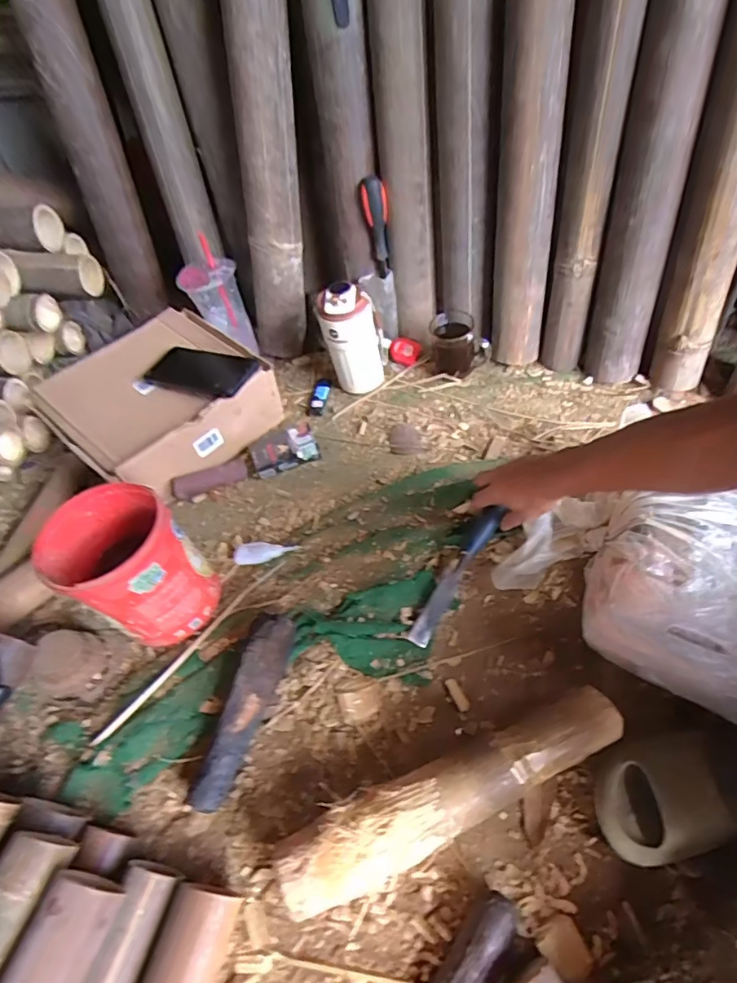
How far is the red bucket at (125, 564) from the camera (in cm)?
64.0
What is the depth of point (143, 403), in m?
0.768
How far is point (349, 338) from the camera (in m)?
0.805
